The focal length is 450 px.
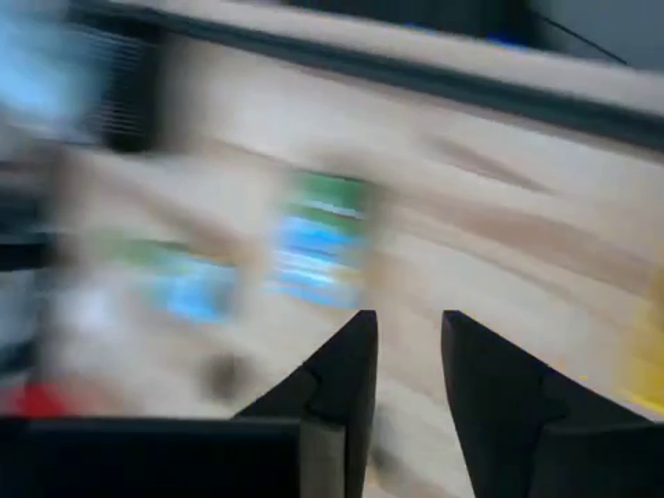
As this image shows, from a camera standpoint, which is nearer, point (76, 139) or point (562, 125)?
point (562, 125)

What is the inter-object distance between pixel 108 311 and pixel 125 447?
0.711 metres

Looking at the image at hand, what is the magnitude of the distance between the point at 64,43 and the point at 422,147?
437 mm

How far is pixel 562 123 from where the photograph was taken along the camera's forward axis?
0.310 meters

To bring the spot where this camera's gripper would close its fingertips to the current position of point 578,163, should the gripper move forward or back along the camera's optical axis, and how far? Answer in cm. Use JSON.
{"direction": "forward", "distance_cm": 20.3}

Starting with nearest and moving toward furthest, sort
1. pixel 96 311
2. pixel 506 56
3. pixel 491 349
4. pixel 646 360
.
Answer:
pixel 491 349 < pixel 646 360 < pixel 506 56 < pixel 96 311

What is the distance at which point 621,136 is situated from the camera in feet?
0.938

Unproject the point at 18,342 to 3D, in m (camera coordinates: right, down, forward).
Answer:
(-0.497, 0.149, 0.749)

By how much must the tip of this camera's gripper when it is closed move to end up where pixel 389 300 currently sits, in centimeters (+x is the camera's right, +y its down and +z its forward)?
(3.4, 2.8, 30.1)

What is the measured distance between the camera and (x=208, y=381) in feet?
1.841

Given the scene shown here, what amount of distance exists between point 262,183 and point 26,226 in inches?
17.89

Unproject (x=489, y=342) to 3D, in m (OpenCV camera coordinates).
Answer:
(0.029, 0.017, 0.082)

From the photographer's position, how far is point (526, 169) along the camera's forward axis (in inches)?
13.05

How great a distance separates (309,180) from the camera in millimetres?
414

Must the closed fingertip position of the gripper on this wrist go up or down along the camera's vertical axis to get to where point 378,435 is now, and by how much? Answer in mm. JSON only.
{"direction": "down", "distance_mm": 159}

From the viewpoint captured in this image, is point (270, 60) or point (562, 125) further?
point (270, 60)

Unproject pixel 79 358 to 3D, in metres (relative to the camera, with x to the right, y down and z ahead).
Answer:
(-0.394, 0.173, 0.731)

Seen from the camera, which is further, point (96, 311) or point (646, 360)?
point (96, 311)

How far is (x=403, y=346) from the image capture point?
40.5cm

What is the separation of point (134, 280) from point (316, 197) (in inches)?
13.61

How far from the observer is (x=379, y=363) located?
0.420 meters

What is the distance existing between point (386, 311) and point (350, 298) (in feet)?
0.128

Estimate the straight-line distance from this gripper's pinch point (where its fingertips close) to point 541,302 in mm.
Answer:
268

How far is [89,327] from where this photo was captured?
0.707 metres

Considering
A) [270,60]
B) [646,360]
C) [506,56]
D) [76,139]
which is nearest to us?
[646,360]

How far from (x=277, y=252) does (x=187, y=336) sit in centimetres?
18.9

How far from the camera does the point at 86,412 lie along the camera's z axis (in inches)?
28.89
